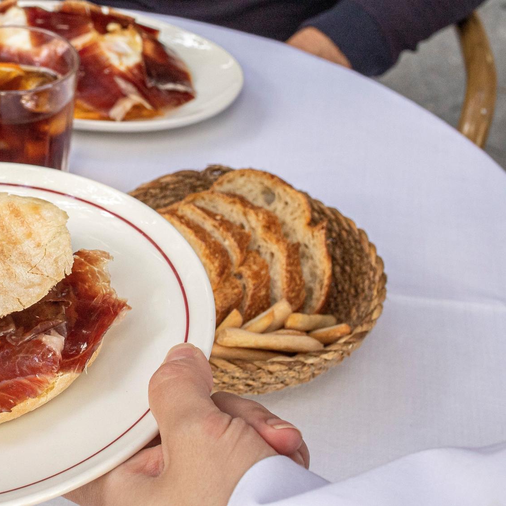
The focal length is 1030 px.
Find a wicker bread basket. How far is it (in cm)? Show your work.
Position in the image: (342, 297)
Edge pixels: (178, 173), (354, 349)
Size in the image = sqrt((354 - 178)^2 + (349 - 173)^2) = 249 px
Real size ≈ 15.5 cm
Depth = focal length * real size / size in the image = 1030 * 15.5 / 249 = 64.1 cm
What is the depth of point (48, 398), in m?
0.495
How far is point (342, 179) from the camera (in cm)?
77.7
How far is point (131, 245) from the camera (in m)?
0.560
